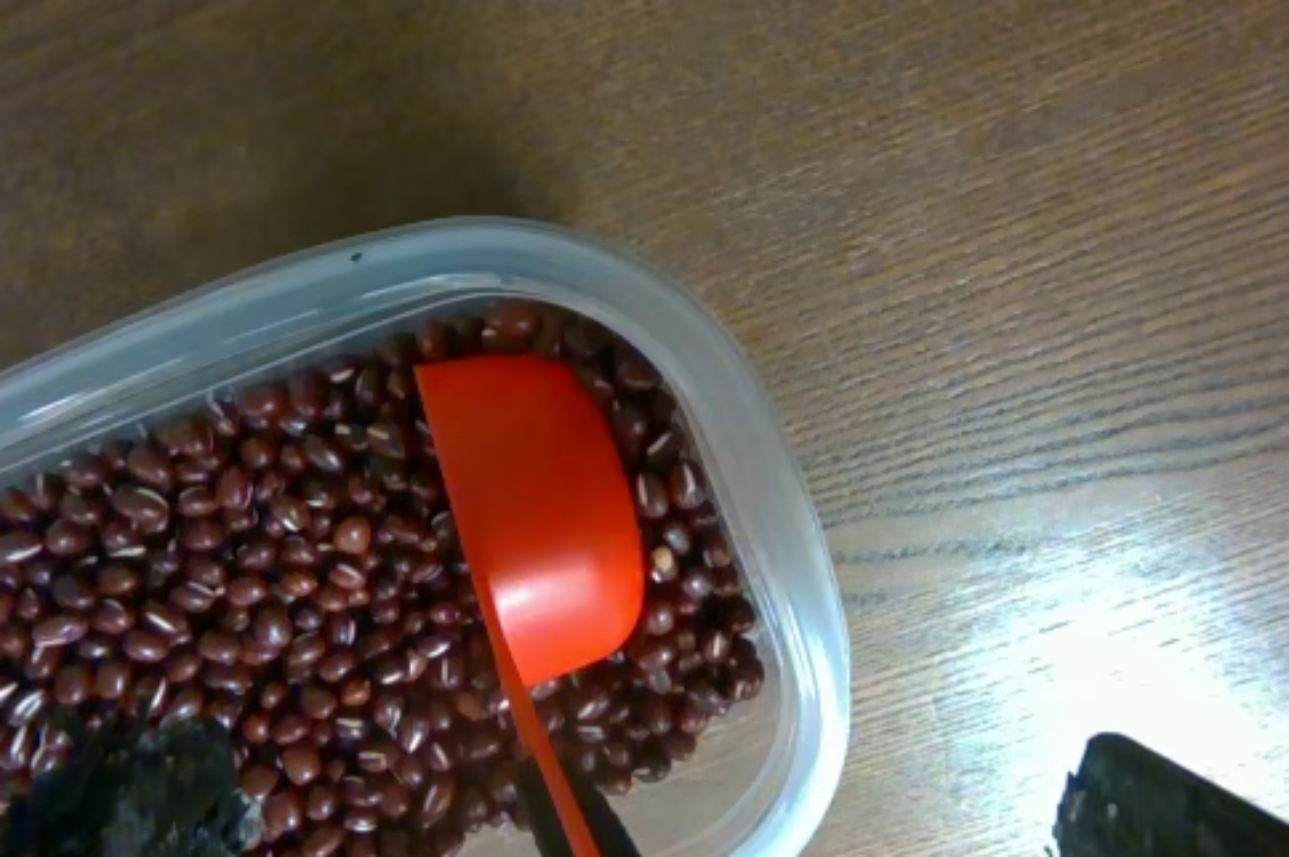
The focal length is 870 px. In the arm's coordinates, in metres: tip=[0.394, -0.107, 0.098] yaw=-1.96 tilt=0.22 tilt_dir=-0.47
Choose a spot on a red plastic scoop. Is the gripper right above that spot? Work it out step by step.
Red plastic scoop: pixel (539, 491)
Spot straight below the gripper: (659, 588)
Error right in the picture ≈ -0.019 m
Error up in the picture ≈ 0.018 m
Picture right, in the arm's axes = (cos(yaw), sin(yaw)) = (cos(-1.96), sin(-1.96)) = (-0.379, -0.925)
Picture up, in the arm's axes = (-sin(yaw), cos(yaw)) = (0.925, -0.379)
Move = error right * picture right + error up * picture up = -0.019 * (-0.379, -0.925) + 0.018 * (0.925, -0.379) = (0.024, 0.011) m
New position = tip + move = (0.394, -0.107) + (0.024, 0.011) = (0.418, -0.096) m
Distance to move = sqrt(0.024^2 + 0.011^2) = 0.026 m
Lined up (within 0.02 m)? 0.026 >= 0.02, so no
